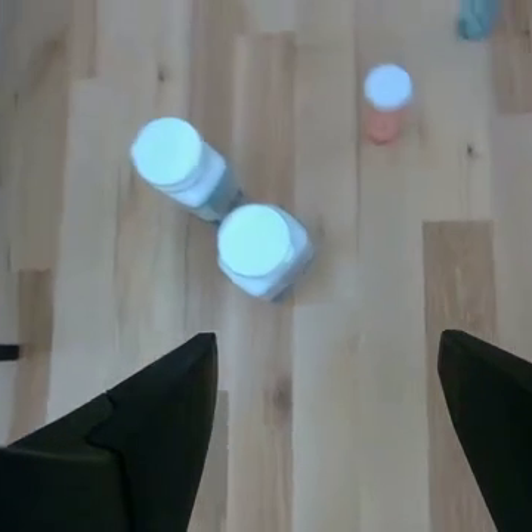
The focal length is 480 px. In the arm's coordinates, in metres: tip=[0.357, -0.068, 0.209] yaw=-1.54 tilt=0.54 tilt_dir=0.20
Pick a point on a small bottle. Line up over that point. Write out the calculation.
Small bottle: at (389, 87)
Spot straight below the gripper: (334, 356)
Offset right in the picture ≈ 0.037 m
Offset up in the picture ≈ 0.153 m
Picture right, in the arm's axes = (cos(yaw), sin(yaw)) = (cos(-1.54), sin(-1.54)) = (0.031, -1.000)
Picture up, in the arm's axes = (-sin(yaw), cos(yaw)) = (1.000, 0.031)
Move = offset right × picture right + offset up × picture up = 0.037 × (0.031, -1.000) + 0.153 × (1.000, 0.031) = (0.154, -0.032) m
Target = tip + move = (0.357, -0.068) + (0.154, -0.032) = (0.511, -0.100) m
Length of the move = √(0.154² + (-0.032)²) = 0.157 m
Already lined up (within 0.02 m)? 0.157 ≥ 0.02, so no
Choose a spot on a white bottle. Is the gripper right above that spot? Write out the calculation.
White bottle: at (182, 167)
Spot straight below the gripper: (334, 356)
Offset right in the picture ≈ -0.079 m
Offset up in the picture ≈ 0.101 m
Picture right, in the arm's axes = (cos(yaw), sin(yaw)) = (cos(-1.54), sin(-1.54)) = (0.031, -1.000)
Picture up, in the arm's axes = (-sin(yaw), cos(yaw)) = (1.000, 0.031)
Move = offset right × picture right + offset up × picture up = -0.079 × (0.031, -1.000) + 0.101 × (1.000, 0.031) = (0.099, 0.082) m
Target = tip + move = (0.357, -0.068) + (0.099, 0.082) = (0.456, 0.014) m
Length of the move = √(0.099² + 0.082²) = 0.129 m
Lined up (within 0.02 m)? 0.129 ≥ 0.02, so no
